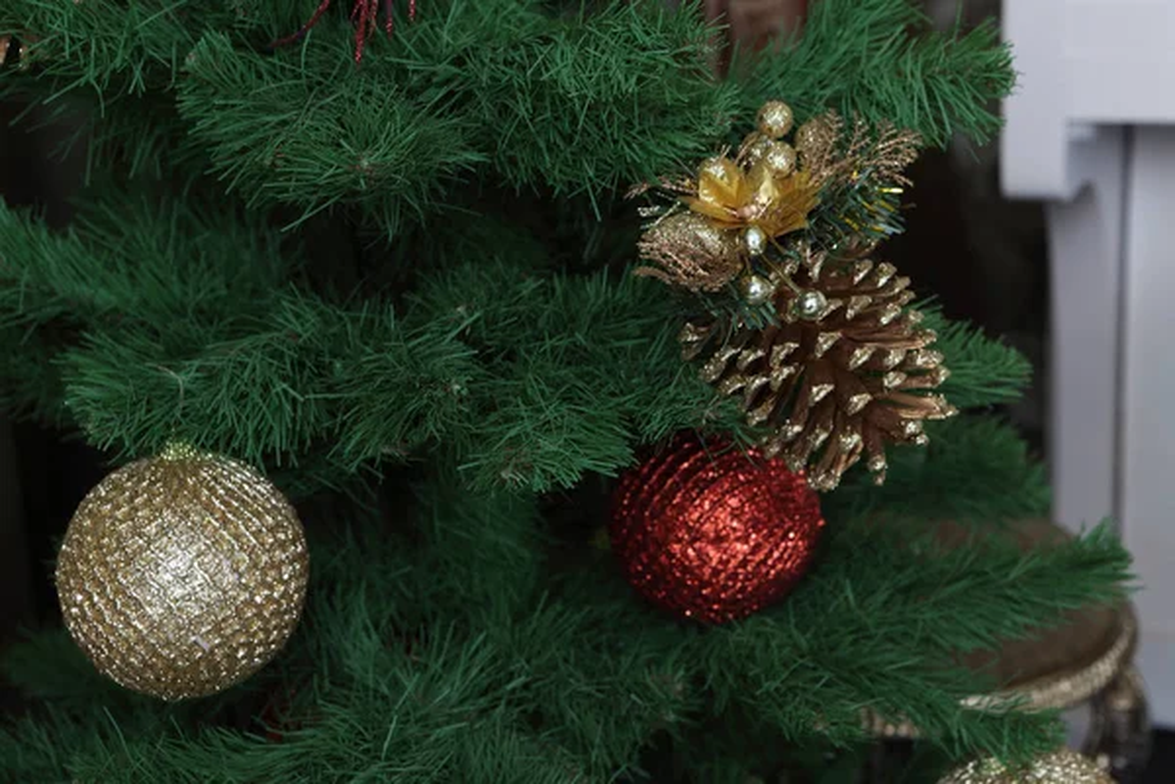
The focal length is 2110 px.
Q1. What's the red glitter ball ornament near [713, 530]'s width?
1: 0.073 metres 2: 0.139 metres
A1. 1

Q2. What's the gold glitter ball ornament near [183, 575]'s width?
1: 0.051 metres 2: 0.033 metres 3: 0.078 metres 4: 0.021 metres
A2. 3

Q3. What's the gold painted pine cone near [831, 367]'s width?
1: 0.083 metres 2: 0.040 metres
A3. 1

